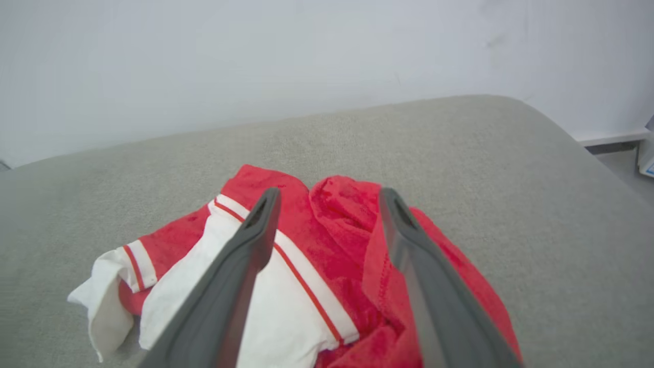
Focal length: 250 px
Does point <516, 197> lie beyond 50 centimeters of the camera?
Nope
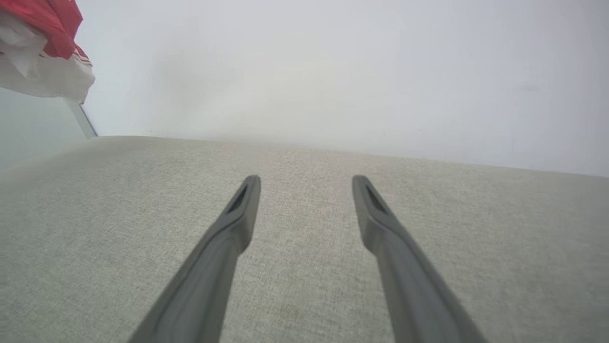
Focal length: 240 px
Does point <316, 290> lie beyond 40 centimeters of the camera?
Nope
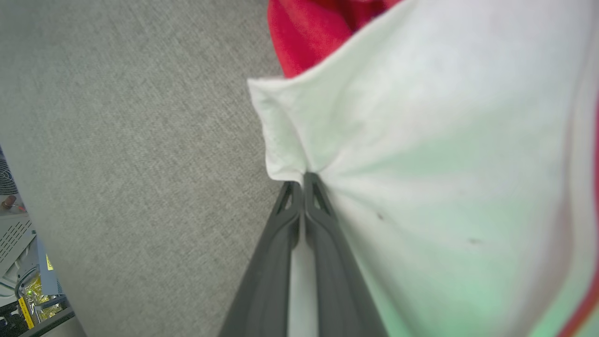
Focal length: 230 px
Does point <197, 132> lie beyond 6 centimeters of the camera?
Yep
